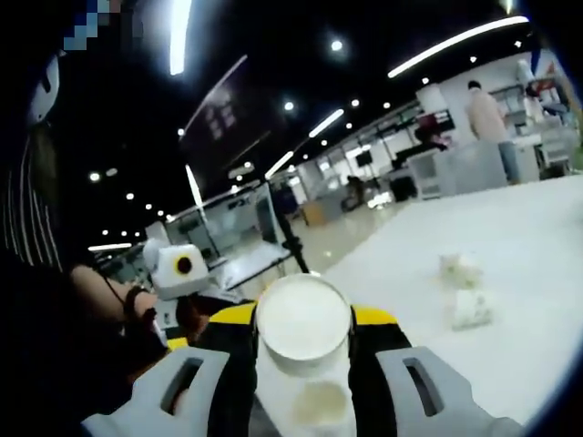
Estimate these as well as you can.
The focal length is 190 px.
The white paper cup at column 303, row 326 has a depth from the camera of 3.6 in.
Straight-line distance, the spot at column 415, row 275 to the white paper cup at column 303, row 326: 18.9 in.
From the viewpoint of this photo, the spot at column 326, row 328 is 3.6 in away.
